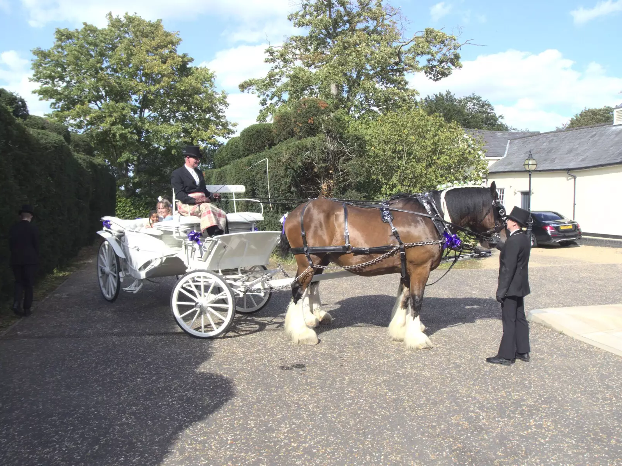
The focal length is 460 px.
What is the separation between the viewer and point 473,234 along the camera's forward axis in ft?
18.8

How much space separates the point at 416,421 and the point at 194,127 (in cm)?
2901

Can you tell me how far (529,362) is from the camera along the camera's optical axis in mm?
5090

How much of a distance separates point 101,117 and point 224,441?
93.0 feet

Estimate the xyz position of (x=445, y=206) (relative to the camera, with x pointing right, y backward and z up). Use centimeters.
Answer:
(169, -574, 33)

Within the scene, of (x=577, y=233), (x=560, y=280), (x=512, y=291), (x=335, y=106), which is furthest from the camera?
(x=335, y=106)

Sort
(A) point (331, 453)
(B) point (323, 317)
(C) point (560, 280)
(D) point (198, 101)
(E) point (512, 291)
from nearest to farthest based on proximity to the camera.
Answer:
(A) point (331, 453), (E) point (512, 291), (B) point (323, 317), (C) point (560, 280), (D) point (198, 101)

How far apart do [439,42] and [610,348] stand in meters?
23.7

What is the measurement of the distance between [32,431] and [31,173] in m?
6.15

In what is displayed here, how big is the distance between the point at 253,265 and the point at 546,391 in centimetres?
391

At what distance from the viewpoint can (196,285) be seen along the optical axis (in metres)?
6.15

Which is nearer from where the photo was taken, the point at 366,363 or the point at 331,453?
the point at 331,453

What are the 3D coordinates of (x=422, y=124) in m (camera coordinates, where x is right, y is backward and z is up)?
(3.20, -13.13, 3.11)

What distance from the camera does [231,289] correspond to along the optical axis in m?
5.70

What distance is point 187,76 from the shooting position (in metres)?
31.1

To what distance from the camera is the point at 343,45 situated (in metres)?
25.5

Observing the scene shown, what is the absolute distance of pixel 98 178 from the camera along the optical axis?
55.3 ft

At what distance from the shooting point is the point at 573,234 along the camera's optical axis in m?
18.9

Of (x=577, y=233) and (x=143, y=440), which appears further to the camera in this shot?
(x=577, y=233)

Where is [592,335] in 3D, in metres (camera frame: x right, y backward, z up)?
(3.70, -6.01, -1.35)

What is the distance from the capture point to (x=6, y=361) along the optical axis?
5.08 meters

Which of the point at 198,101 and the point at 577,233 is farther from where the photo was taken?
the point at 198,101

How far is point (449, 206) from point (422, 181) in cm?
760
